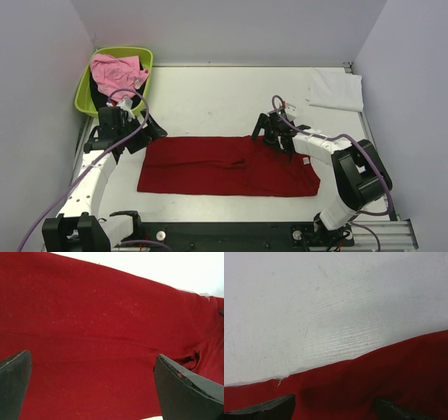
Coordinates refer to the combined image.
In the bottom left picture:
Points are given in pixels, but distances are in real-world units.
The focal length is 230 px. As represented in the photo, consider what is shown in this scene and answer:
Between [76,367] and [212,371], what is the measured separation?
0.34 metres

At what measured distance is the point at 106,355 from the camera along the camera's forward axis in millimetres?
322

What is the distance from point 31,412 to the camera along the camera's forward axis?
274mm

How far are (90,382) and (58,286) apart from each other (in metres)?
0.14

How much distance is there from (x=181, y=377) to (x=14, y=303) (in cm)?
19.4

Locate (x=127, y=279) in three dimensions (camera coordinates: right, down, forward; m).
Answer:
(0.022, -0.079, 0.313)

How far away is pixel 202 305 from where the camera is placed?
422 millimetres

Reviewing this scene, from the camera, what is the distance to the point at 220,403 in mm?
72

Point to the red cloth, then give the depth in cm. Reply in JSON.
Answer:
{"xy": [77, 318], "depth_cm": 28.0}

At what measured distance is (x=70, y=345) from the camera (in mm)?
282

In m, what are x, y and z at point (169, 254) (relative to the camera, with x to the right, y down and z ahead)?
(0.090, -0.128, 0.354)

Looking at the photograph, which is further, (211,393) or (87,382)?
(87,382)

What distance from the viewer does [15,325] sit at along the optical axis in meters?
0.24

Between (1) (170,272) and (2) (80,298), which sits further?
(1) (170,272)

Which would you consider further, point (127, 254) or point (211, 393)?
point (127, 254)

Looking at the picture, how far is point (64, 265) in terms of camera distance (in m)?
0.25

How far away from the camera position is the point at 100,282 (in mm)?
288

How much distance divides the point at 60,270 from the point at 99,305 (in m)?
0.07
